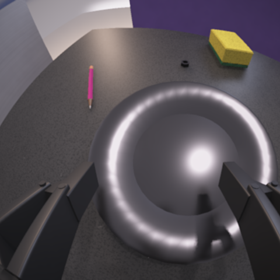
**Question:** Is the sponge leftward or rightward of the gripper?
**Answer:** Right, no doubt.

**Question:** Looking through the gripper camera, what's the vertical distance between the gripper's aim line and the sponge, in inches?
**Answer:** Moving 5.2 inches up aligns it.

**Question:** How much further along its pointing direction must the tool tip go to reach the level of the sponge, in inches?
**Answer:** 5.7 inches along the approach axis.

